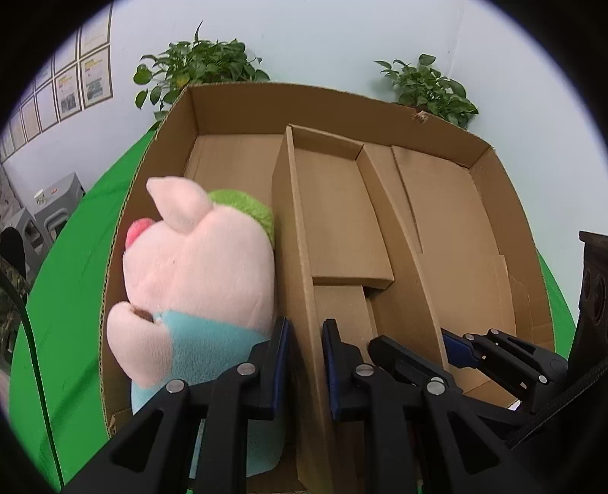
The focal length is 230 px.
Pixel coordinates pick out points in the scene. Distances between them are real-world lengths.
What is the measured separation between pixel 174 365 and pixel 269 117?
0.271m

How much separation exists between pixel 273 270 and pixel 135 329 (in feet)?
0.281

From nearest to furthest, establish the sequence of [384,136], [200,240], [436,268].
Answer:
[200,240], [436,268], [384,136]

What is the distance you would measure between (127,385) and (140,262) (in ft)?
0.281

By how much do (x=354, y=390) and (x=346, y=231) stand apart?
122mm

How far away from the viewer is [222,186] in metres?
0.220

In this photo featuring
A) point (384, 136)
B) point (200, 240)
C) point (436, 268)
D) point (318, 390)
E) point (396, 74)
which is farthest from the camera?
point (396, 74)

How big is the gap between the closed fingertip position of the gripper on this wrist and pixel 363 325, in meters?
0.052

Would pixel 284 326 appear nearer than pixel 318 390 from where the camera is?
No

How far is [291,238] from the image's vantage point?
134 millimetres

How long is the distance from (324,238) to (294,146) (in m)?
0.095

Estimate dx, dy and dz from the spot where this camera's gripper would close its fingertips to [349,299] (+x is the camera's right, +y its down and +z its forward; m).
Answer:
(0.032, -0.009, 0.033)

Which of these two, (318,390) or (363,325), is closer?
(318,390)

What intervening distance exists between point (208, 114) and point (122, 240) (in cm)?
19.5

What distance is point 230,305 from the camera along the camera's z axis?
10.7 centimetres

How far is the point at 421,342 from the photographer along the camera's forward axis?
0.133 meters

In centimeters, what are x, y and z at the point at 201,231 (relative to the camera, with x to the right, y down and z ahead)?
(-5.4, -1.6, 11.3)

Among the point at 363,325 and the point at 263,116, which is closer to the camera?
the point at 363,325

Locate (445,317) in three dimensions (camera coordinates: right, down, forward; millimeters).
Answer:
(150, 58, 214)

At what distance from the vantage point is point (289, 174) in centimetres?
15.2

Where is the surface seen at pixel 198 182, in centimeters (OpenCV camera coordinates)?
(-11.3, -8.5, 21.8)

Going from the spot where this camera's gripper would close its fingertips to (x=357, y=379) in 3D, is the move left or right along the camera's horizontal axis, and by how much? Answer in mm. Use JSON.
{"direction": "right", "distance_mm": 18}

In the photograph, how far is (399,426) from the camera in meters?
0.050

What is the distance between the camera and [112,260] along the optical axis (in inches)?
4.12

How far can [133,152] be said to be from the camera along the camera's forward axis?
17.02 inches

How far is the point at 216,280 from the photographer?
10.7 centimetres

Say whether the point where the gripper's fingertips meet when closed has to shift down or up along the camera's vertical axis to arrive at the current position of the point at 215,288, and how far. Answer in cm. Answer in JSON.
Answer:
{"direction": "up", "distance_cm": 2.3}
